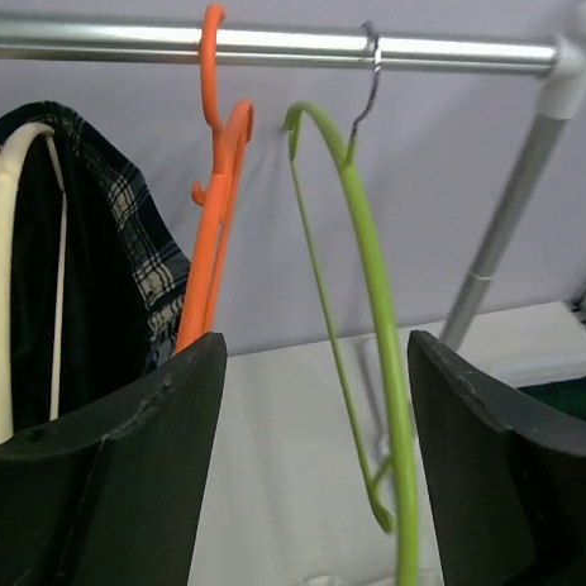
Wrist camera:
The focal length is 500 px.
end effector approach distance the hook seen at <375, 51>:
18 cm
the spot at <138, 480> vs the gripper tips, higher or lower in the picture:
lower
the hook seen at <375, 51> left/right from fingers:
3 cm to the right
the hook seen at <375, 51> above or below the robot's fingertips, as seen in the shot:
above
